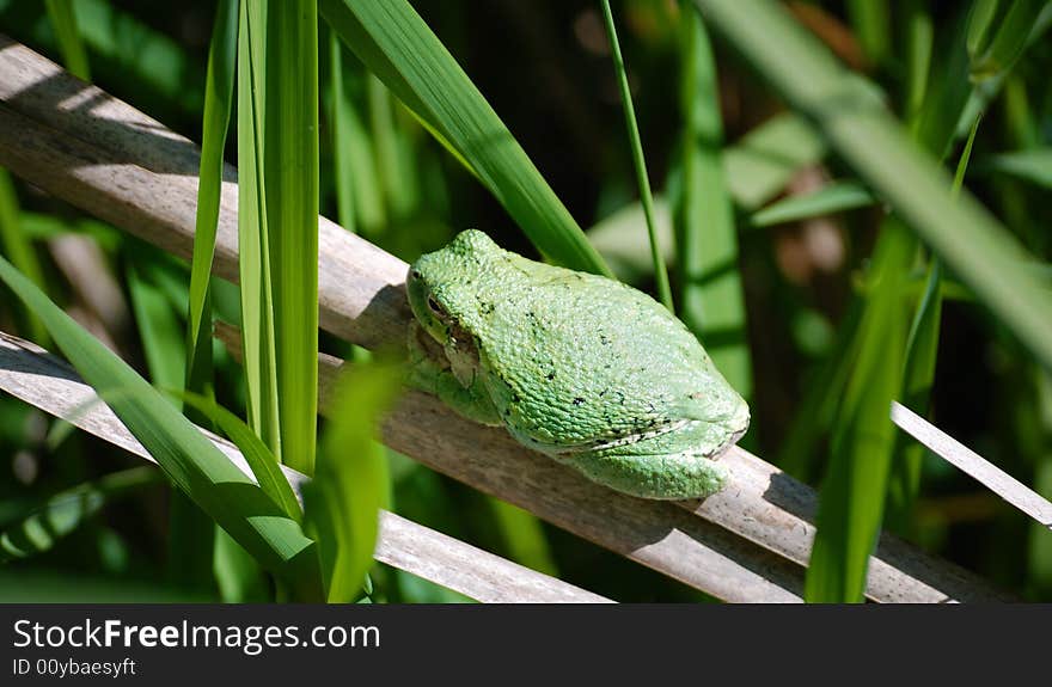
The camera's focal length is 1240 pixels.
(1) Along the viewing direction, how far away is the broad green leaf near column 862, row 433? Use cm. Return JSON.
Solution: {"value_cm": 14.2}
